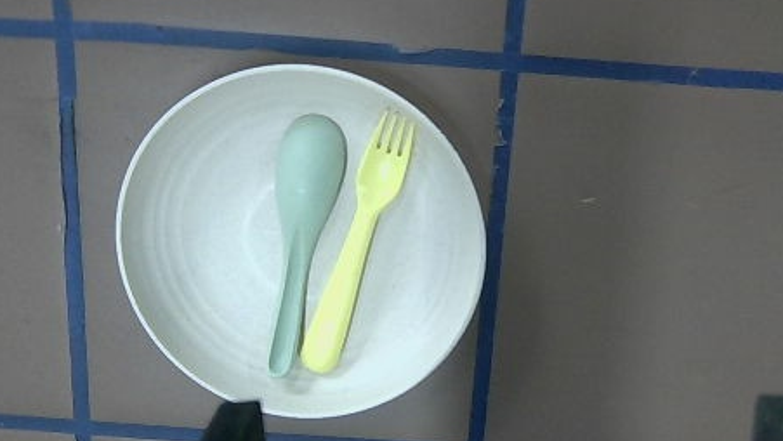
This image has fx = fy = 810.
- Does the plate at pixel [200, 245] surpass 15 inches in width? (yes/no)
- no
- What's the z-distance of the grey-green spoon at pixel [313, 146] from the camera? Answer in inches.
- Somewhere near 17.3 inches.
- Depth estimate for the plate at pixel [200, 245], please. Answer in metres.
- Looks like 0.463 metres.
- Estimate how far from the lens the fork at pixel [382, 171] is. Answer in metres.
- I'd say 0.444 metres.
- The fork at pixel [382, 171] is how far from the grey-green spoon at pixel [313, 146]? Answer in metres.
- The distance is about 0.040 metres.
